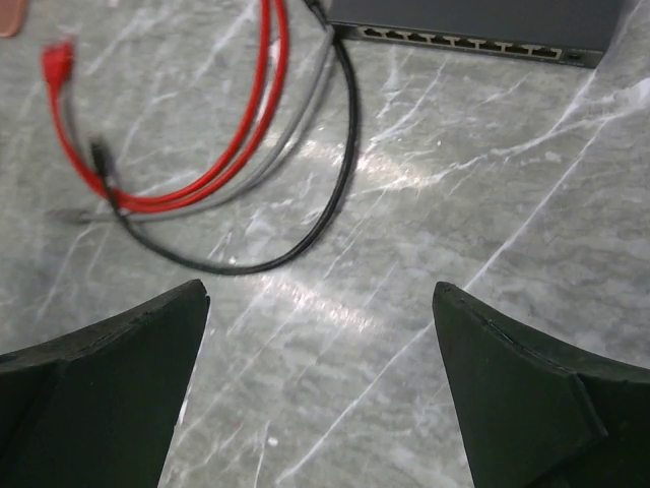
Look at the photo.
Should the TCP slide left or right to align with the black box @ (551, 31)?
right
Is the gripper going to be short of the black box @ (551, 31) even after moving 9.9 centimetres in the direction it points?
yes
